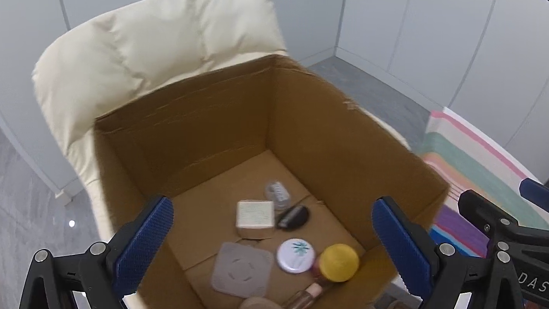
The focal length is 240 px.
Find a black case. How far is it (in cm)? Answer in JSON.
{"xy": [292, 217], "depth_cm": 36.5}
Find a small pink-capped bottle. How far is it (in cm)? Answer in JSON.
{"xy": [304, 298], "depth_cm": 27.9}
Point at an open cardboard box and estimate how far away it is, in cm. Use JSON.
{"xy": [350, 139], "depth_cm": 29.3}
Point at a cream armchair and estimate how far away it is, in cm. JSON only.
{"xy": [157, 42], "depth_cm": 38.2}
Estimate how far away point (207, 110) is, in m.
0.34
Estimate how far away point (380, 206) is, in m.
0.10
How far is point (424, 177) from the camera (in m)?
0.22
